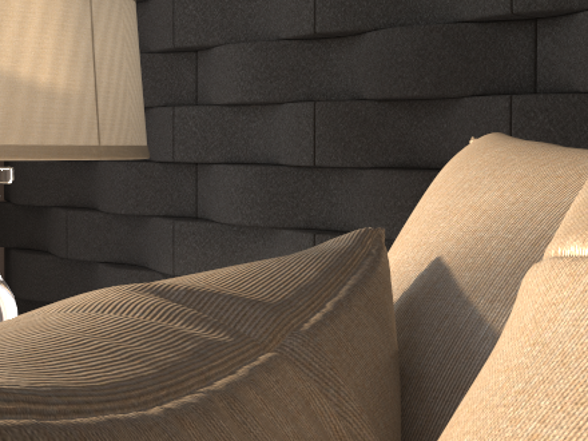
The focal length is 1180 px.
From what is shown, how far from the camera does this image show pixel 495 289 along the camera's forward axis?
652mm

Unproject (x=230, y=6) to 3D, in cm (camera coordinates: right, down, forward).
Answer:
(-10, -36, 199)

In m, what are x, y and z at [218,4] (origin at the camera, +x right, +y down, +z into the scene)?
(-0.13, -0.37, 2.01)

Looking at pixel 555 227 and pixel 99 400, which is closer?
pixel 99 400

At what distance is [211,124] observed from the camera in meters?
2.03

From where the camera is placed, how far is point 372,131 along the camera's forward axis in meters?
1.70

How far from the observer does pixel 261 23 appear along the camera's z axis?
194cm

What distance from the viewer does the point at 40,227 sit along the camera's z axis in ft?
8.55

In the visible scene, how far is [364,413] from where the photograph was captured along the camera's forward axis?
0.55 metres

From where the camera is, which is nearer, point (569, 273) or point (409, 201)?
point (569, 273)

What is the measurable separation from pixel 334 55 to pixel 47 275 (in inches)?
39.3

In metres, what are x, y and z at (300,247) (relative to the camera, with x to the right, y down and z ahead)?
(0.01, 0.04, 1.83)

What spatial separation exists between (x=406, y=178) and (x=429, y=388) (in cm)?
99

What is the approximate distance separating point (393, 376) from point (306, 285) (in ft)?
0.22

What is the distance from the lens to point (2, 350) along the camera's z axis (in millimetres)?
364

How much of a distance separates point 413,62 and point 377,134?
0.15 metres

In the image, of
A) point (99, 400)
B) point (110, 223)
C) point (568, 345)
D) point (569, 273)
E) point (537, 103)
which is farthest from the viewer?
point (110, 223)

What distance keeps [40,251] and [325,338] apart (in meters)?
2.10

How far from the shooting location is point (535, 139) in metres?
1.43

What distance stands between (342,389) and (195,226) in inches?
60.1

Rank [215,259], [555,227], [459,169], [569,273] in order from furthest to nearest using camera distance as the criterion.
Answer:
[215,259]
[459,169]
[555,227]
[569,273]

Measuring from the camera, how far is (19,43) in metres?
1.41
